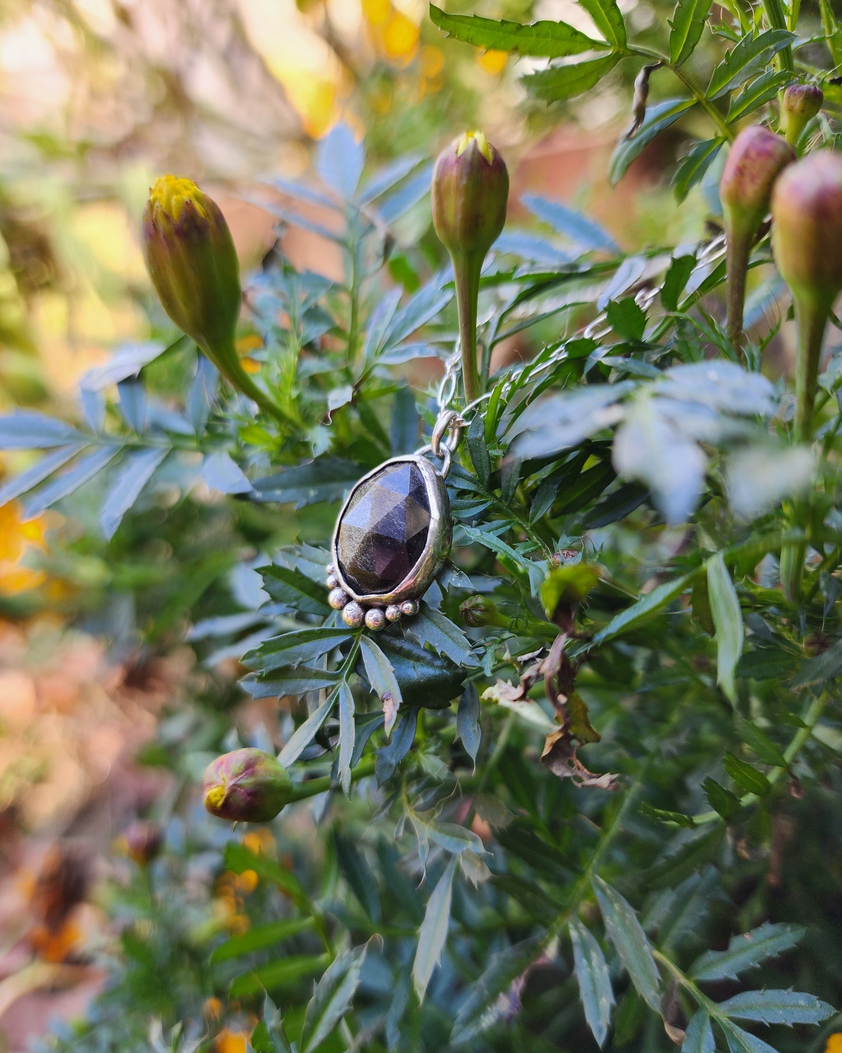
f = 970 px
Q1. If I'm looking through this camera, how far away is the goldsheen obsidian stone at x=384, y=529?
1: 2 centimetres
2: 6 centimetres
3: 4 centimetres
4: 10 centimetres
A1. 4

Q2. If I'm looking through this camera, how far away is the silver bezel setting?
1: 5 centimetres
2: 10 centimetres
A2. 2

Q3. If I'm looking through this camera, how far away is the yellow flower at x=198, y=273?
1: 3 centimetres
2: 5 centimetres
3: 7 centimetres
4: 10 centimetres
A3. 4

Q4. If I'm looking through this camera, how far away is point x=288, y=491?
1: 6 centimetres
2: 12 centimetres
3: 8 centimetres
A4. 2

